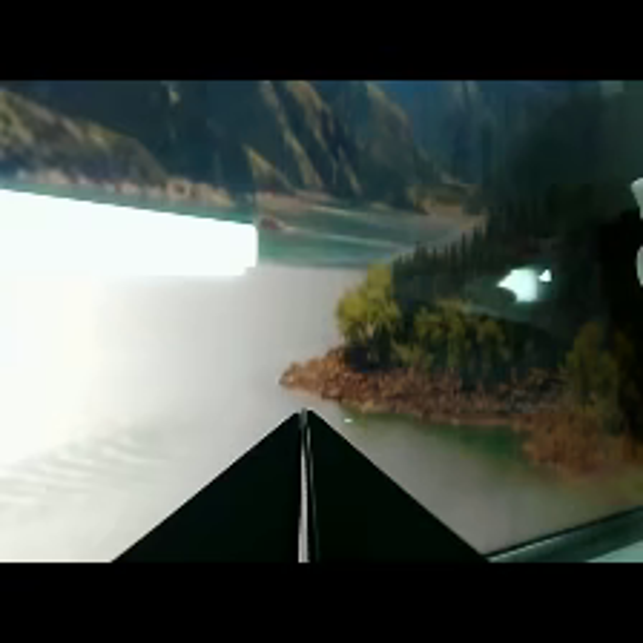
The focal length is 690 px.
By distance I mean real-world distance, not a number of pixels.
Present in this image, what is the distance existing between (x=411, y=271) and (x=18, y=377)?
0.315 m

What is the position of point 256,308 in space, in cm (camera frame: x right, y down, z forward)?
(-2.9, -1.6, 47.3)

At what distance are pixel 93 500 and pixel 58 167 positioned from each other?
0.194 m

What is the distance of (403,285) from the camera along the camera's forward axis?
559 mm

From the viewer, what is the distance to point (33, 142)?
382 millimetres

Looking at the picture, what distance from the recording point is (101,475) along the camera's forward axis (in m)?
0.413

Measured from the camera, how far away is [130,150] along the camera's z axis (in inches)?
16.27

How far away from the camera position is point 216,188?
44.9cm

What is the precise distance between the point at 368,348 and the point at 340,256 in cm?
7.7

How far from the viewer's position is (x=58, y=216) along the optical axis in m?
0.391

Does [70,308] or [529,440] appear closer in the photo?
[70,308]

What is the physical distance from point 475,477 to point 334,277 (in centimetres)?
23.9

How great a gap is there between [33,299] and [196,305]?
10.3 cm

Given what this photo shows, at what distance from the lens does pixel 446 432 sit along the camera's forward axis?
1.954 ft

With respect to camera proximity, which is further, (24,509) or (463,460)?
(463,460)

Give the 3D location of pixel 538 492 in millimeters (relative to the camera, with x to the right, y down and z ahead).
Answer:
(232, 156, 669)

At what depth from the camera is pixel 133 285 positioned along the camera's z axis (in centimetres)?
42.6

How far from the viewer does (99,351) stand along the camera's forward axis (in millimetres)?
414

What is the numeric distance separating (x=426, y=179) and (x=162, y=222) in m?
0.247

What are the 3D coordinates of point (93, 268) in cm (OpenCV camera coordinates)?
(-12.3, -3.8, 41.1)
